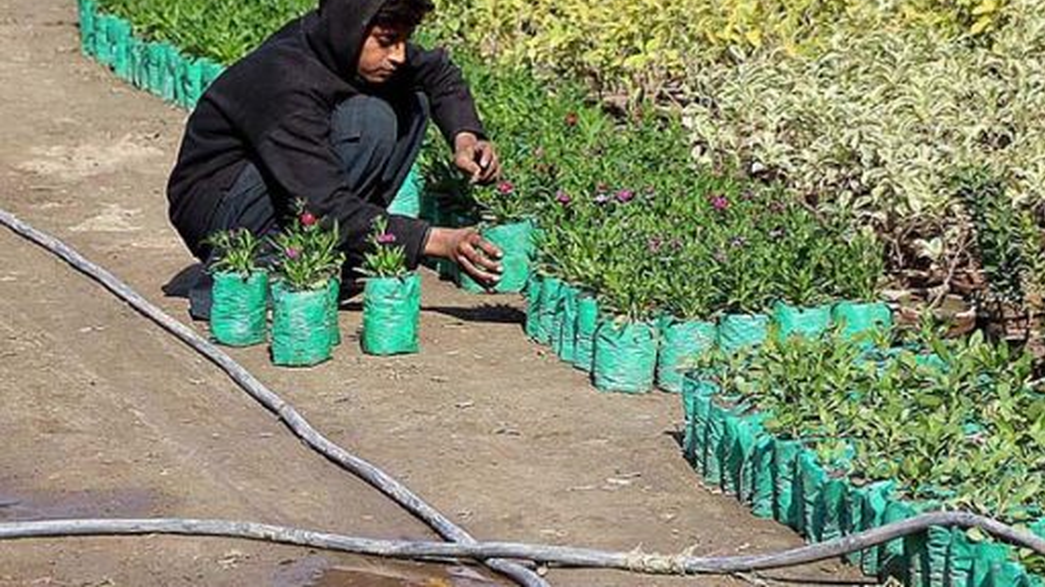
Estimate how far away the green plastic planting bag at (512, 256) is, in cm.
1270.2
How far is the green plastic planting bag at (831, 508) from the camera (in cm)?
909.8
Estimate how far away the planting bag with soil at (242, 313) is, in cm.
1162.2
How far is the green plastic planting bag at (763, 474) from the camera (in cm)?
958.4
